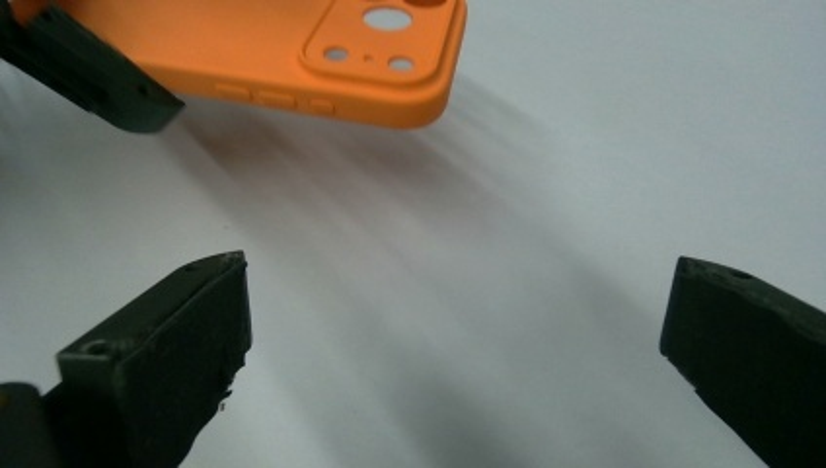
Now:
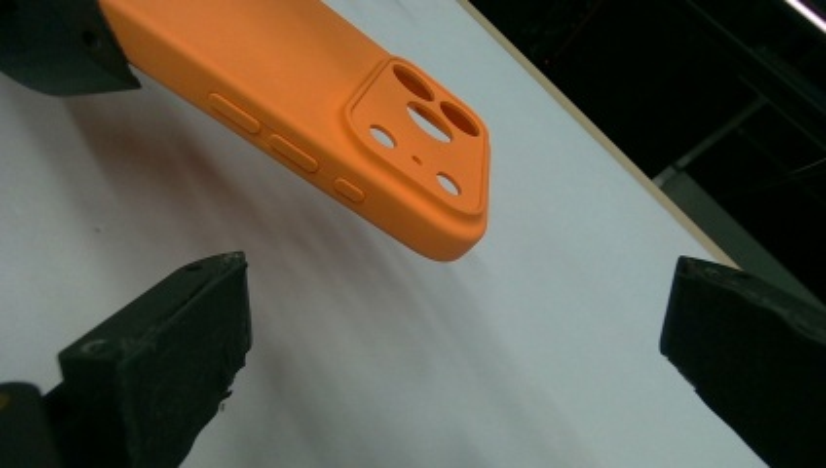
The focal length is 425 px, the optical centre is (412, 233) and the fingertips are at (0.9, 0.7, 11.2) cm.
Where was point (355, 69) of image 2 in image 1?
[312, 11]
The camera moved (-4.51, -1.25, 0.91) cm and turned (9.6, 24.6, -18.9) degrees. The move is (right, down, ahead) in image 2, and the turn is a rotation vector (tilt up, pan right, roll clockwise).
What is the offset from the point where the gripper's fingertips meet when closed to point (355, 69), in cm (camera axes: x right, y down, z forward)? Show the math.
In image 1: (312, 11)
Lens distortion: small
Without the rotation = (312, 11) rotated by (-9.6, -24.6, 18.9) degrees = (187, 13)
Shift in x = 187 - 355 = -168 px
Pixels from centre = 187 - 412 = -225 px
Depth = (focal length * move right - pixels from centre * move ahead) / shift = (425 * (-4.51) - (-225) * 0.91) / (-168) = (-1916.75 - (-204.75)) / (-168) = -1712 / (-168) = 10.2 cm
Right of the camera = (x - centre x) * depth / focal length = (355 - 412) * 10.2 / 425 = -1.4 cm
Down from the camera = (y - centre y) * depth / focal length = (69 - 233) * 10.2 / 425 = -3.9 cm
From the fingertips = (right, down, depth) - fingertips = (-1.4, -3.9, 10.2) - (0.9, 0.7, 11.2) = (-2.3, -4.6, -1.0) cm
Would closing now pinch that exact spot? no
